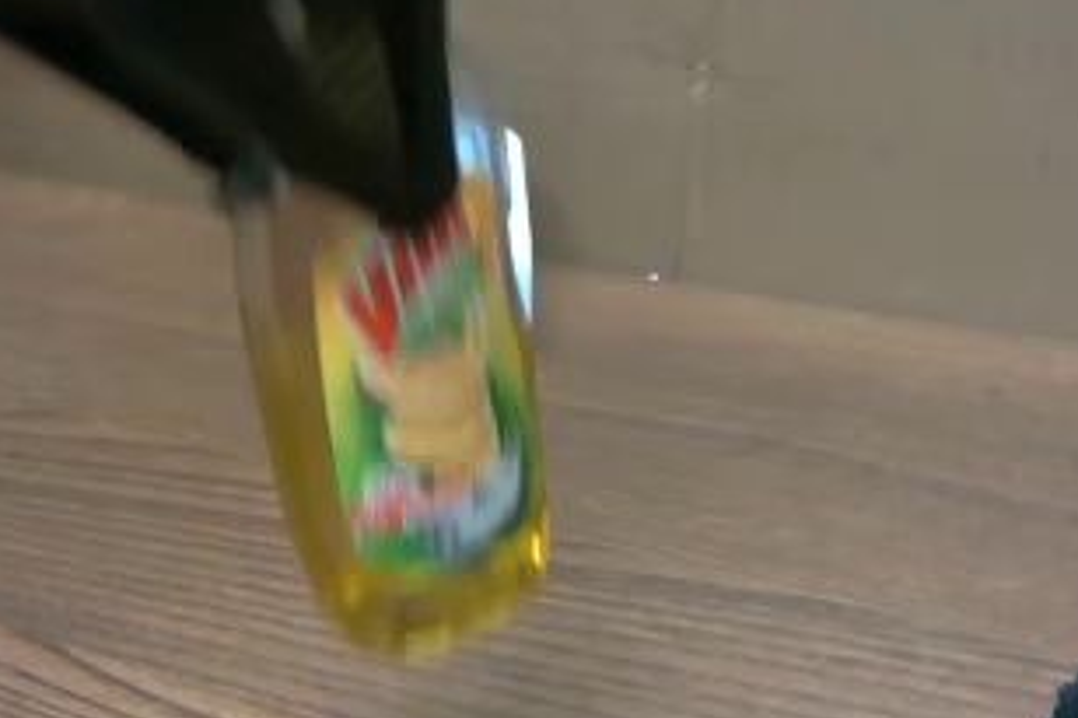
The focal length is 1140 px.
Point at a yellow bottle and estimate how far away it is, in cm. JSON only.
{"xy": [390, 313], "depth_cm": 22.7}
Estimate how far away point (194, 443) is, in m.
0.491
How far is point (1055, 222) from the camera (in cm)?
56.3
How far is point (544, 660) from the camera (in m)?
0.370
